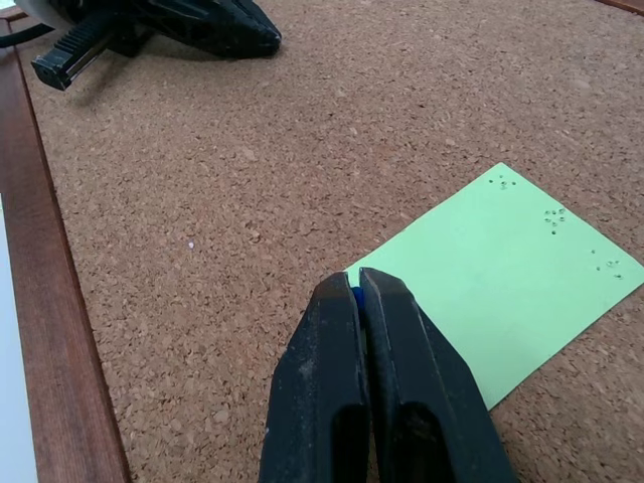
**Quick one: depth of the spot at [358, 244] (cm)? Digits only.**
12.0

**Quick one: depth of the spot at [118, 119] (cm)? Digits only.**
17.1

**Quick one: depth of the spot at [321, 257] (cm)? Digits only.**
11.9

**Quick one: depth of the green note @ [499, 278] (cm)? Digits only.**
10.9

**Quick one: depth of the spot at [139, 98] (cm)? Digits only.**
17.9

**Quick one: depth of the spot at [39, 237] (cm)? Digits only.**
13.4

